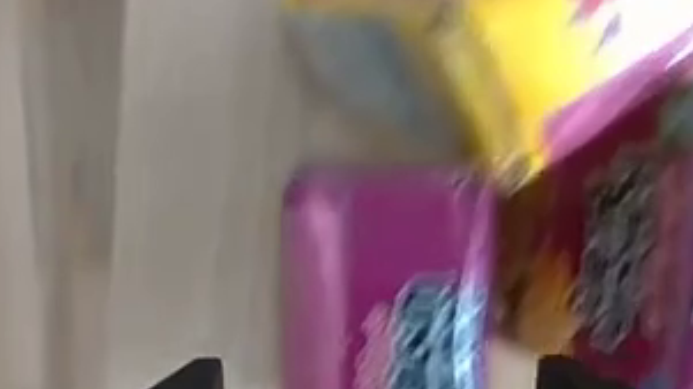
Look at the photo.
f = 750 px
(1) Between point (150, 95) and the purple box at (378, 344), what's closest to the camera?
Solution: That would be the purple box at (378, 344).
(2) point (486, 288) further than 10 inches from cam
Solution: No.
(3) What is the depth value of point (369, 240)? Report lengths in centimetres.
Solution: Looks like 13.6 centimetres.
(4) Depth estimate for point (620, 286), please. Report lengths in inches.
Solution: Its depth is about 6.9 inches.
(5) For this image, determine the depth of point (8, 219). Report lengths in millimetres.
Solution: I'd say 289 millimetres.
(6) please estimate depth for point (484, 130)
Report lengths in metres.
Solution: Close to 0.148 metres.
